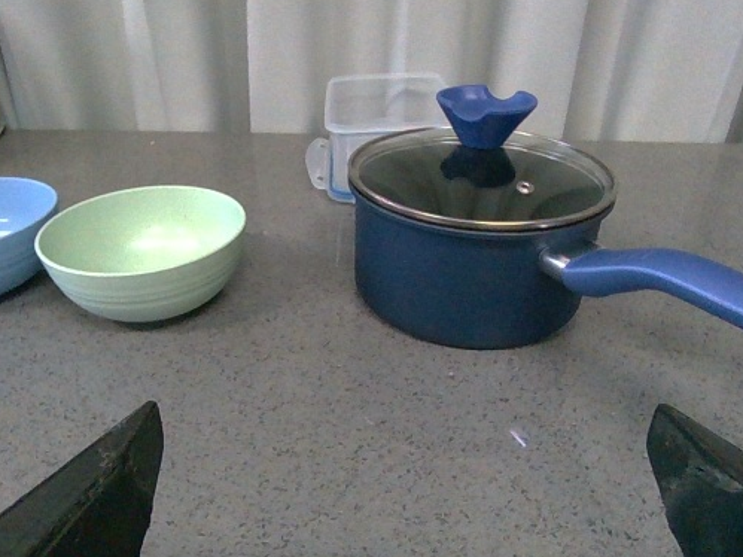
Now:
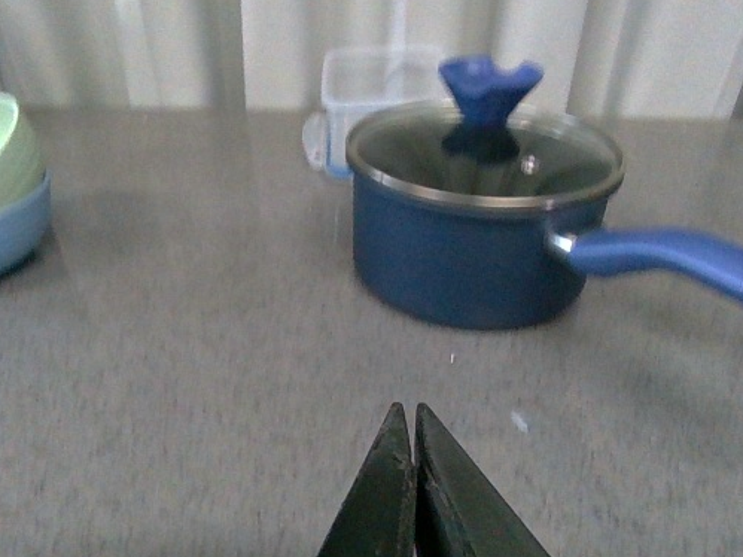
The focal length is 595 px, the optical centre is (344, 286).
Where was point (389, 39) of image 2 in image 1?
[390, 66]
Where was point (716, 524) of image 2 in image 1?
hidden
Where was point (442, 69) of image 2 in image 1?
[441, 98]
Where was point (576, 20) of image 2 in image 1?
[572, 47]
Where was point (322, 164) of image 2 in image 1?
[325, 187]
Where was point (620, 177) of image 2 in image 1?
[611, 202]
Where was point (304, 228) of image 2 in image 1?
[307, 249]
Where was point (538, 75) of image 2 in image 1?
[532, 104]
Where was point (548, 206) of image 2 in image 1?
[543, 229]
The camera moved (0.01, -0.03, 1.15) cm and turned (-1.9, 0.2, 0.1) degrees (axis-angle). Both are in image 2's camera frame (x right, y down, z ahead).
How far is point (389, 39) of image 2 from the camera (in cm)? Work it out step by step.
Match in image 1: (390, 66)
Lens distortion: small
Corrected for the turn = (390, 66) rotated by (1.9, -0.2, -0.1) degrees = (388, 43)
Disparity in y = 43 - 39 = 4 px, too small to triangulate
Depth by eye ≈ 68.8 cm
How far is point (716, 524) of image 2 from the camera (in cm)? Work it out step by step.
Match in image 1: hidden, so can't triangulate
Depth by eye ≈ 24.4 cm
